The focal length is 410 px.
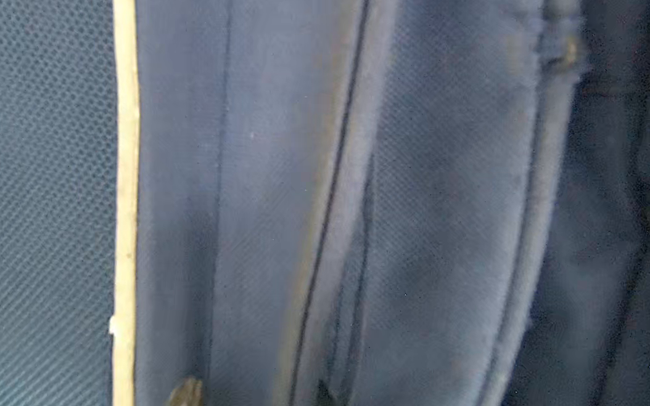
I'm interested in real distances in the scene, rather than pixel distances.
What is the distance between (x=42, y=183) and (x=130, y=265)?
1.29 inches

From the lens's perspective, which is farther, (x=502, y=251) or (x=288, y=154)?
(x=502, y=251)

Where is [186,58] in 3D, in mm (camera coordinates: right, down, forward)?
(-28, -28, 80)

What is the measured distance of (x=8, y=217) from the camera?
0.090 m

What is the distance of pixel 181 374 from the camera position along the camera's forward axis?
0.093 m

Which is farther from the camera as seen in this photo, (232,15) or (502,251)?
(502,251)

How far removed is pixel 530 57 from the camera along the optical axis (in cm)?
8.5

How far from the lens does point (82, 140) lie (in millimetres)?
89

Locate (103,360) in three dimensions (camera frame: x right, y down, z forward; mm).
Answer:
(-55, 37, 96)

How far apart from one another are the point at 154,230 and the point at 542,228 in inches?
3.18

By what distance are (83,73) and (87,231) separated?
3.5 cm

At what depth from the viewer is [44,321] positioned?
0.312ft

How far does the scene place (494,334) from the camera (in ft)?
0.337

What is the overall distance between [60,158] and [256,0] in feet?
0.196

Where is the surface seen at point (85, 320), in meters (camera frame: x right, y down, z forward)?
(-0.058, 0.027, 0.093)

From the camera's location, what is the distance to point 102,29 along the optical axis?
3.32 inches

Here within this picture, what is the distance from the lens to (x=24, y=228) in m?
0.091

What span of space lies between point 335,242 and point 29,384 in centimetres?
9.4

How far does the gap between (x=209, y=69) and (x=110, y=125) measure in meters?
0.028

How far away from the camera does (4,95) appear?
0.290 ft
